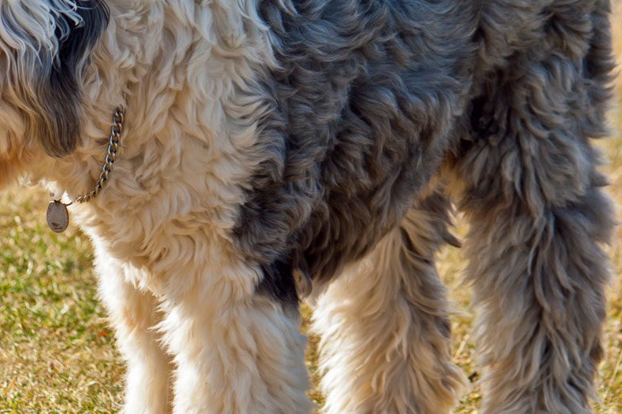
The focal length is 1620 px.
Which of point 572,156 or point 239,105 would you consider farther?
point 572,156

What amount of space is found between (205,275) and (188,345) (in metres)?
0.23

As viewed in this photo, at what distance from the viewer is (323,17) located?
15.2 feet

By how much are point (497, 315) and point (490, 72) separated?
0.86m

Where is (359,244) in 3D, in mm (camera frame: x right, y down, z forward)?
(146, 112, 4908)

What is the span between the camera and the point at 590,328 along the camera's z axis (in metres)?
5.55

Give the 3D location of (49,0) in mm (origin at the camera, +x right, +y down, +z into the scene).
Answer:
(-698, -551, 4296)

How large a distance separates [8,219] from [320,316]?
2.23 m

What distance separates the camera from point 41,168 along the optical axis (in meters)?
4.55

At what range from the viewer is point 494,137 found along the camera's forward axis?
17.4 ft

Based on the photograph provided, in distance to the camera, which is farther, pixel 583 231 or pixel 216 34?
pixel 583 231

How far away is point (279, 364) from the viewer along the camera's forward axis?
4.68 meters

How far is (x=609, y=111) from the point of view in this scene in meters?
5.59

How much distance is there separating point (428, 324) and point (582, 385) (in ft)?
1.83

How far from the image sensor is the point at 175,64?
444cm

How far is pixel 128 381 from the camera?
5.06m

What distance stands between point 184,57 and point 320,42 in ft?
1.35

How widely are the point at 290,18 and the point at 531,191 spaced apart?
1181 millimetres

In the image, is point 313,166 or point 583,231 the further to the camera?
point 583,231

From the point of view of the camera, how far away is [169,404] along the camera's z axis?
5027mm

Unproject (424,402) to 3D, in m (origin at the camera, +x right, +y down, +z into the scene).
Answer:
(0.39, 0.67, 5.62)
